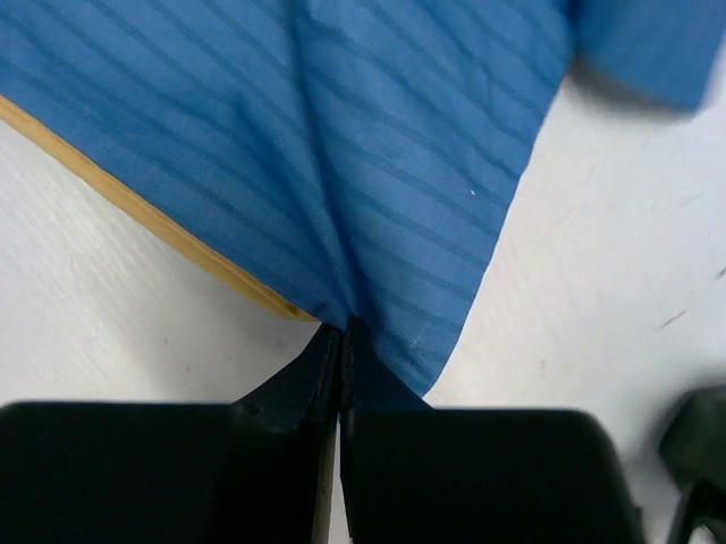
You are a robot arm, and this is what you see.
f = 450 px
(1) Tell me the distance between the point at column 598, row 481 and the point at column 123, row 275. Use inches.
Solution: Around 6.7in.
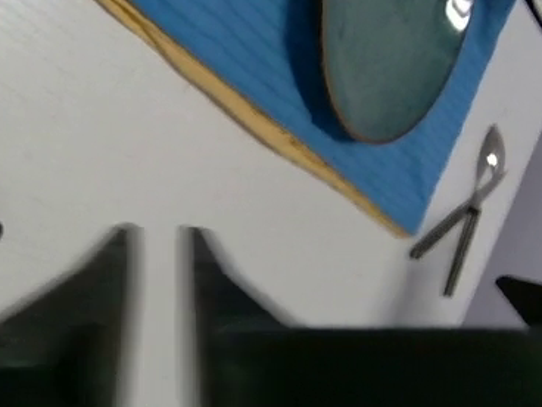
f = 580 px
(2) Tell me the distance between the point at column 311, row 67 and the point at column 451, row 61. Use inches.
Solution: Around 6.8in.
